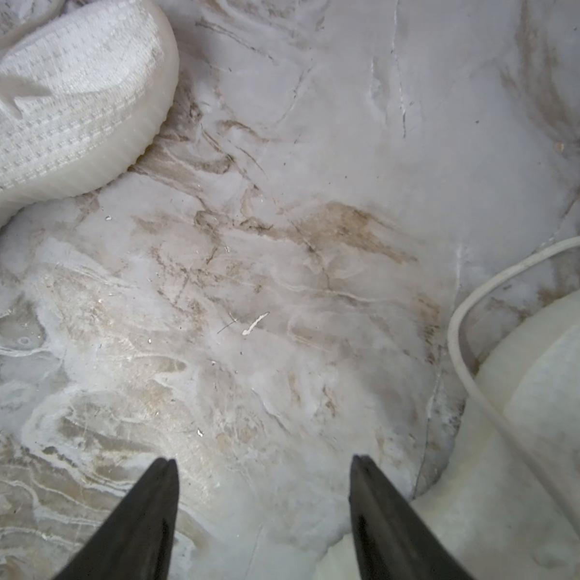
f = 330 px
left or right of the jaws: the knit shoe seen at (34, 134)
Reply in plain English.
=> Measured against the claw, the knit shoe seen at (34, 134) lies left.
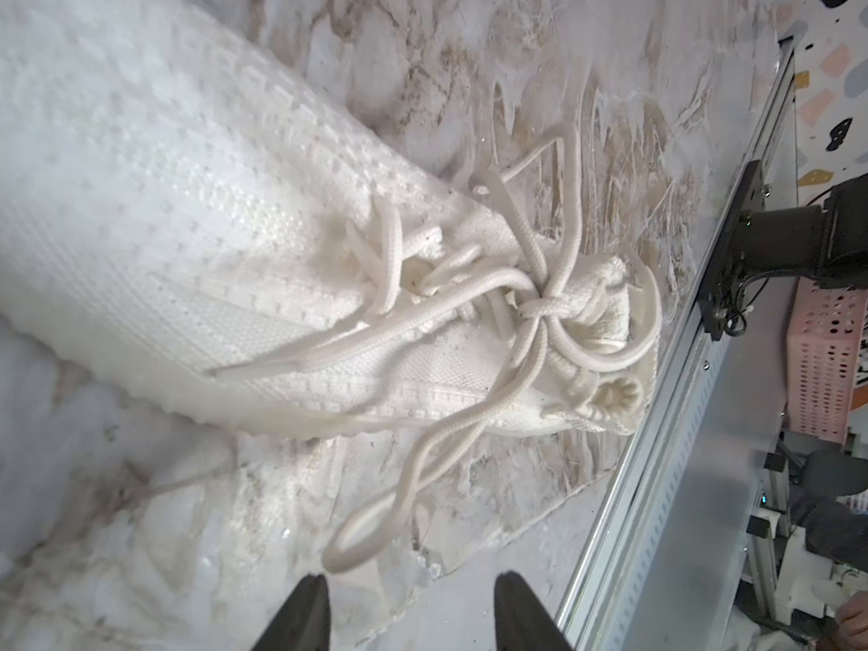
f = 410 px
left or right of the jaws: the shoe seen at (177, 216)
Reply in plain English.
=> Measured against the claw, the shoe seen at (177, 216) lies left.
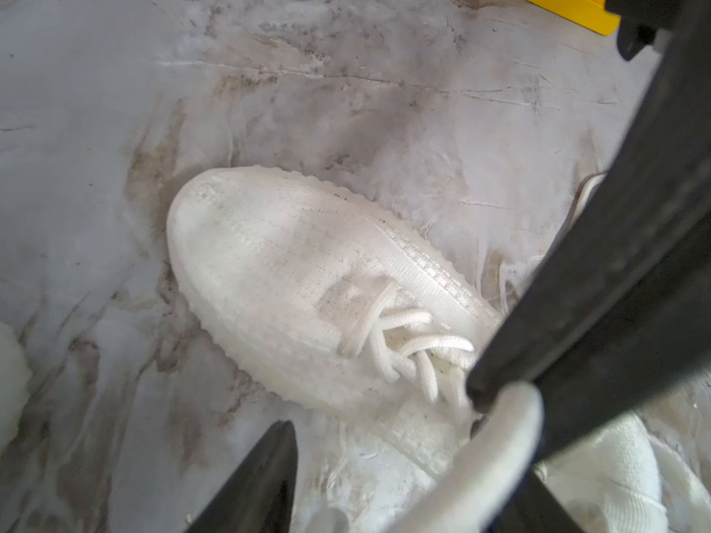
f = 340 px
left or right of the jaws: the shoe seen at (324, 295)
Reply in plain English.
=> Measured against the claw, the shoe seen at (324, 295) lies left.
